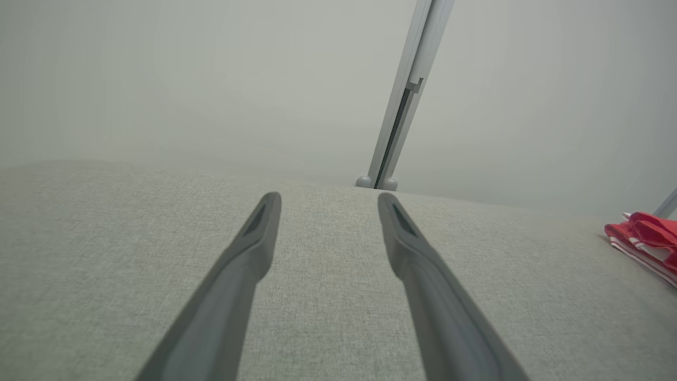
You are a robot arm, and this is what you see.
what's the real distance the spot at [316, 161] to the spot at [337, 194]
A. 56.8 centimetres B. 32.2 centimetres
B.
what's the real distance the spot at [67, 150] to the spot at [156, 67]
A. 103.1 centimetres B. 31.3 centimetres C. 56.8 centimetres D. 17.3 centimetres
B.
what's the real distance the spot at [487, 161] to the spot at [120, 163]
A. 679.4 centimetres B. 332.4 centimetres C. 79.6 centimetres D. 162.7 centimetres
C.
please estimate depth for the spot at [487, 161]
A. 43.8 centimetres B. 71.0 centimetres
B.
Which object lies further away from the lens, the spot at [337, 194] or the spot at [67, 150]?
A. the spot at [337, 194] B. the spot at [67, 150]
B.
hey which is further back, the spot at [120, 163] or the spot at [316, 161]
A. the spot at [316, 161] B. the spot at [120, 163]
A.
